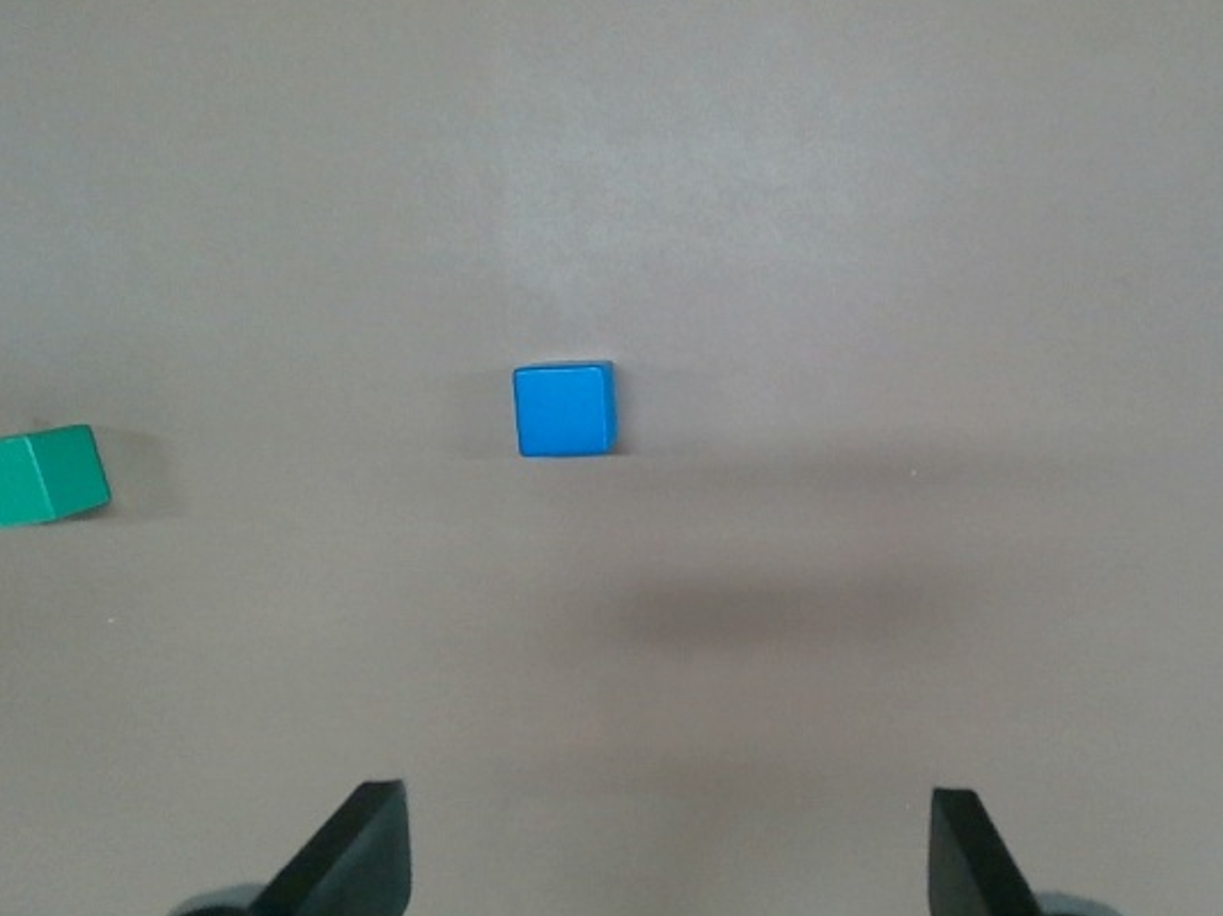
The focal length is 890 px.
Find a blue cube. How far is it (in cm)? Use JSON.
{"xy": [563, 400], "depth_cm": 49.0}
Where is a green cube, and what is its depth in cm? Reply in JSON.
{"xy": [49, 469], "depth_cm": 50.5}
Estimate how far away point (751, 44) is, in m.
0.497
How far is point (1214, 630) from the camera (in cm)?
56.9
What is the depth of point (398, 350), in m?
0.530
